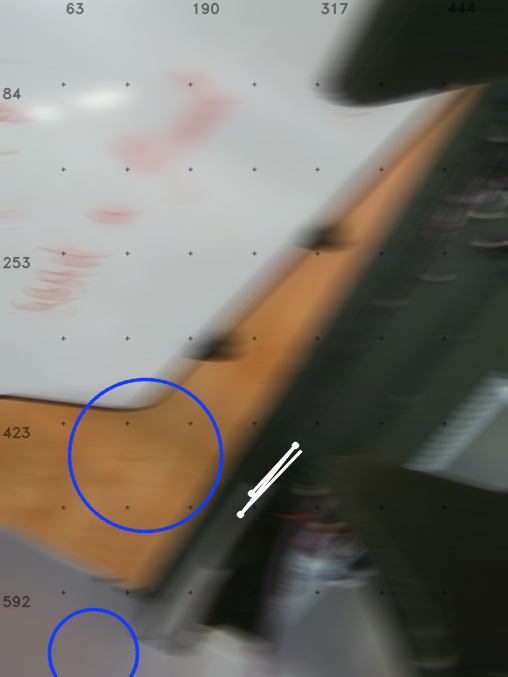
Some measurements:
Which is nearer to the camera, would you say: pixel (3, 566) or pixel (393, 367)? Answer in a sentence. The nearer to the camera, of pixel (3, 566) and pixel (393, 367), is pixel (393, 367).
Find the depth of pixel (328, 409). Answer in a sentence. Relative to the camera, pixel (328, 409) sits at a depth of 23.0 inches.
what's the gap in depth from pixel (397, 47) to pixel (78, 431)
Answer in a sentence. Measured from the camera, pixel (78, 431) sits behind pixel (397, 47) by 22.5 inches.
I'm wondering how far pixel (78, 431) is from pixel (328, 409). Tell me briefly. Between pixel (328, 409) and pixel (78, 431), the distance is 10.9 inches.
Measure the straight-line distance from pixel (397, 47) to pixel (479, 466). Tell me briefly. The Euclidean distance from pixel (397, 47) to pixel (479, 466) measures 21.3 inches.
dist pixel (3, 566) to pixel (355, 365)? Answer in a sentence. The direct distance between pixel (3, 566) and pixel (355, 365) works out to 23.0 inches.
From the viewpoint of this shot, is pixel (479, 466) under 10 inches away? No
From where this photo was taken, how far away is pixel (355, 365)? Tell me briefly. The photo places pixel (355, 365) at a depth of 21.7 inches.
